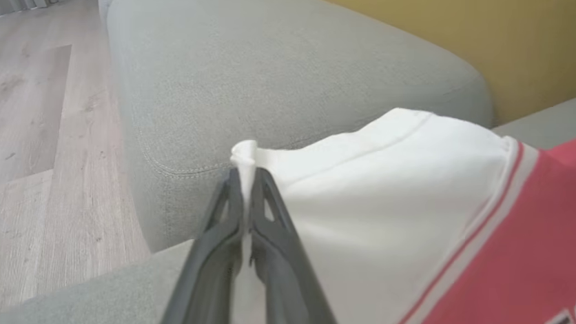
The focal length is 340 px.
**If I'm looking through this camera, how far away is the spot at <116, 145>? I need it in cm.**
99.3 cm

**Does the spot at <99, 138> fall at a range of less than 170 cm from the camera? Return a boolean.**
True

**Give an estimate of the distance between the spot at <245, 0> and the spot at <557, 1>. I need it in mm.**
620 mm

